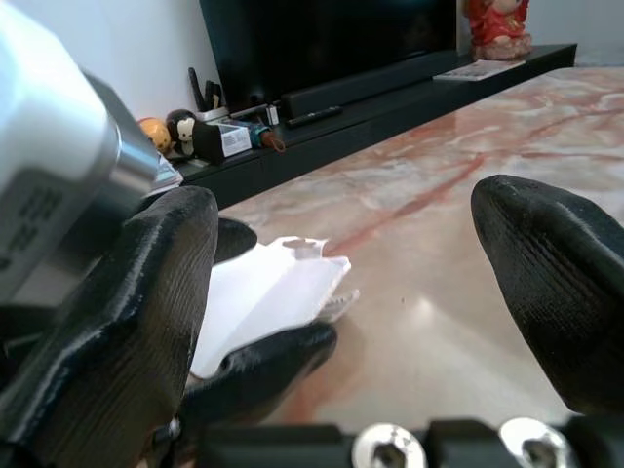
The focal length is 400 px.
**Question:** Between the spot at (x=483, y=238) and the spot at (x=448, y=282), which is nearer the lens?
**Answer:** The spot at (x=483, y=238)

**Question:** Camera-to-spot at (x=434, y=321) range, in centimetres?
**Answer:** 20.9 centimeters

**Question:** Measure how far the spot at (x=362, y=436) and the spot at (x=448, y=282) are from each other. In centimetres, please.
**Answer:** 19.7 centimeters

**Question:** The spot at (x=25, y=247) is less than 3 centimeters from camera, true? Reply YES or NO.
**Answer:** NO

